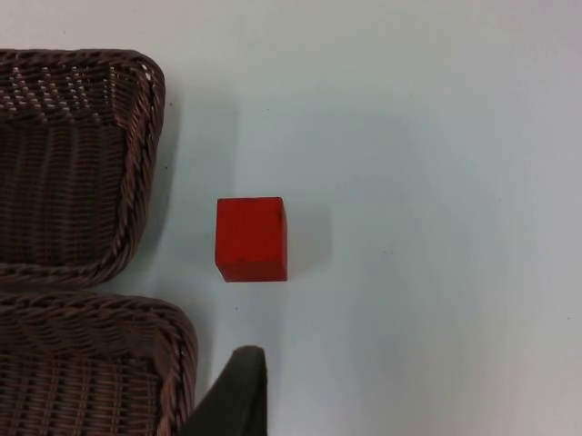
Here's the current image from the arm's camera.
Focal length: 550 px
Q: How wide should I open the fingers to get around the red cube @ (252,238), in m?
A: 0.050 m
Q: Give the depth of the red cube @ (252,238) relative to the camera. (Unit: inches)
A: 15.4 in
